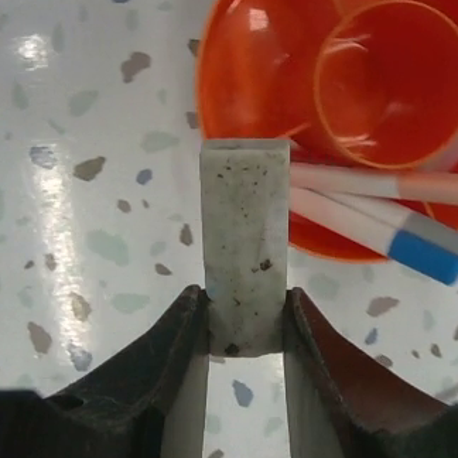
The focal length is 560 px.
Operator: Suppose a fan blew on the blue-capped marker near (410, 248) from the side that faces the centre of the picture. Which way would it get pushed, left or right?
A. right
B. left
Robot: A.
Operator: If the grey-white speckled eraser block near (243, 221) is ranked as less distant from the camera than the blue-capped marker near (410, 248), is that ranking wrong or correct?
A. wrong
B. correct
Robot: B.
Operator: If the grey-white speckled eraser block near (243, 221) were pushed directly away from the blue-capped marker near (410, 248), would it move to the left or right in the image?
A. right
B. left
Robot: B.
